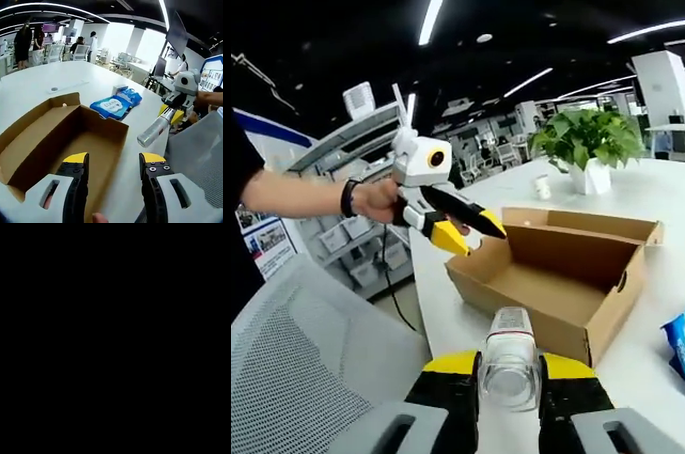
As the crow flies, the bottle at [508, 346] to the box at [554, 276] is 318 millimetres.
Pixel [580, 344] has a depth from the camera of 175 millimetres.
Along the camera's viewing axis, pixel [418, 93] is 4051 millimetres out.
